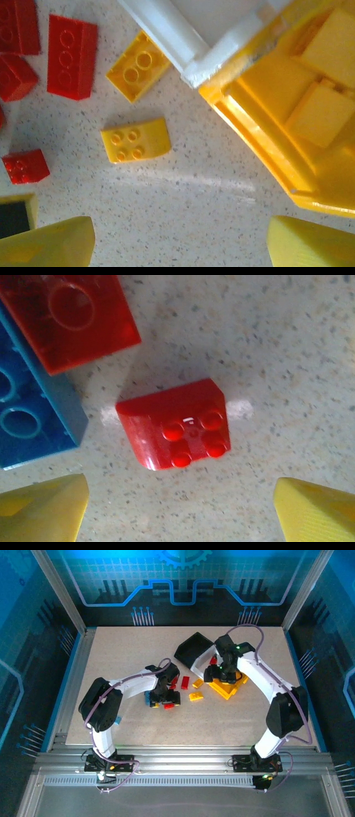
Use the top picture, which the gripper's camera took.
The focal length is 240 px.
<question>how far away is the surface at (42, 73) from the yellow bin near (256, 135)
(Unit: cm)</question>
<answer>That's roughly 20.5 centimeters.</answer>
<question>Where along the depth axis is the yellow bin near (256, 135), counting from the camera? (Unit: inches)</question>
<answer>Somewhere near 6.6 inches.</answer>
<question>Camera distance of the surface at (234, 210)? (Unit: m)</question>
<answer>Approximately 0.231 meters.</answer>
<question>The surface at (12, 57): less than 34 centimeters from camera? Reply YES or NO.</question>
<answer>YES.</answer>
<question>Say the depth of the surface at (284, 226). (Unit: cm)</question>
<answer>The depth is 7.9 centimeters.</answer>
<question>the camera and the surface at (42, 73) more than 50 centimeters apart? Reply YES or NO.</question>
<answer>NO.</answer>
